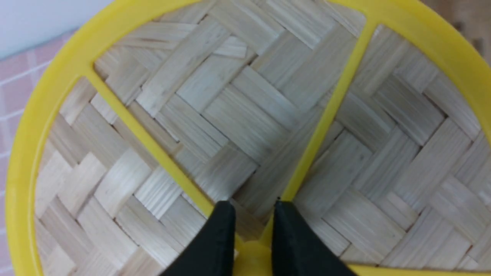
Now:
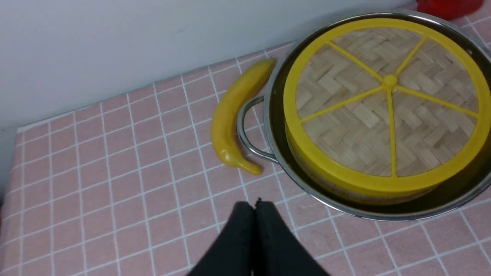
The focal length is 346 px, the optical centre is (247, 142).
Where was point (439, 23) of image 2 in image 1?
out of view
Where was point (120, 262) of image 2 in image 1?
out of view
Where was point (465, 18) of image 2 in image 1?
out of view
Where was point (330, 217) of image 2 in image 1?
hidden
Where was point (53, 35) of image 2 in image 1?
out of view
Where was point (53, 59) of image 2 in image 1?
out of view
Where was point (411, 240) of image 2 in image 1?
out of view
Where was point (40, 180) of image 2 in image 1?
out of view
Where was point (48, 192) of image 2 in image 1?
out of view
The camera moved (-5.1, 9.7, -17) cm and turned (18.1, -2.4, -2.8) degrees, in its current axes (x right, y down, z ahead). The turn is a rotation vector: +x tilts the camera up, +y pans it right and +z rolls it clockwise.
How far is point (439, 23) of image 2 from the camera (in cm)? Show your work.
In image 1: out of view, so can't triangulate
Estimated depth ≈ 43.0 cm
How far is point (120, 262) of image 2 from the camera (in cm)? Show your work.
In image 1: out of view, so can't triangulate
Estimated depth ≈ 47.8 cm
